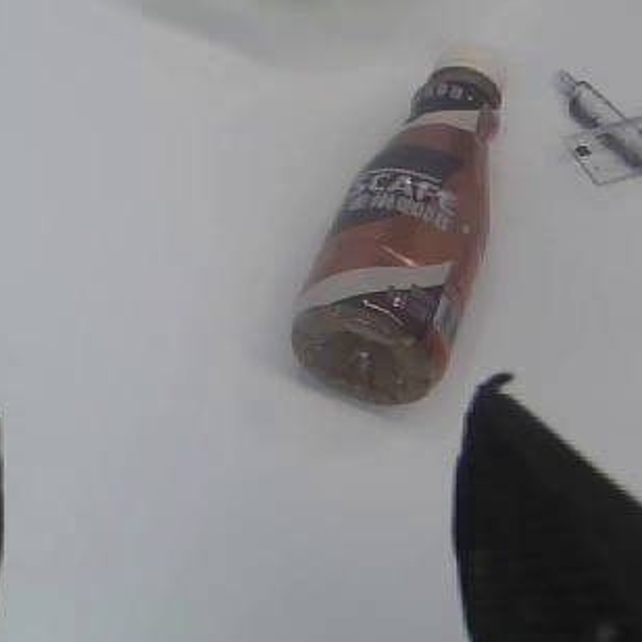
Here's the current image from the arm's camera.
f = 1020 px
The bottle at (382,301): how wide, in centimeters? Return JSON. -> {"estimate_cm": 5.5}
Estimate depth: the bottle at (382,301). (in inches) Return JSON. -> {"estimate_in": 13.8}
